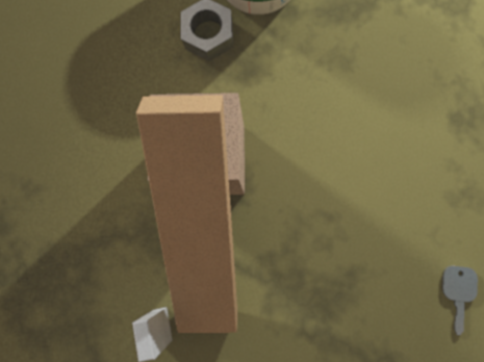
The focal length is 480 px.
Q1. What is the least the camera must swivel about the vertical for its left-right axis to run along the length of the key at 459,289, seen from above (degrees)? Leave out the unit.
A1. 83

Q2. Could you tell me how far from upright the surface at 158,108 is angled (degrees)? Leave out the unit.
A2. 48

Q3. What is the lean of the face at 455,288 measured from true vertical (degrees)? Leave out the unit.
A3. 90

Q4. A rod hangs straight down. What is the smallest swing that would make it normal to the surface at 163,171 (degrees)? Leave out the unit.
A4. 45

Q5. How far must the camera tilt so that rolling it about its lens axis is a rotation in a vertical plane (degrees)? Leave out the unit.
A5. 82

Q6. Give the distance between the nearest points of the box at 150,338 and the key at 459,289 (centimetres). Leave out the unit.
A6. 19.8

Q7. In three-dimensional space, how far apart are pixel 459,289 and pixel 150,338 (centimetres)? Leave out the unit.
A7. 21.7

